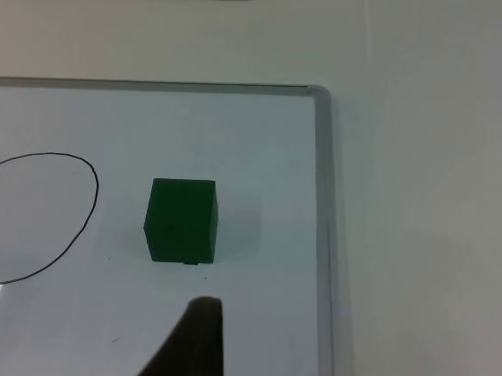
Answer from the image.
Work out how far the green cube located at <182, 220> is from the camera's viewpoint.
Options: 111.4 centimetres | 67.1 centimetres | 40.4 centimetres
40.4 centimetres
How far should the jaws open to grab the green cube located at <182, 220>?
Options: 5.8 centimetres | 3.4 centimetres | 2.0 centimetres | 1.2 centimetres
5.8 centimetres
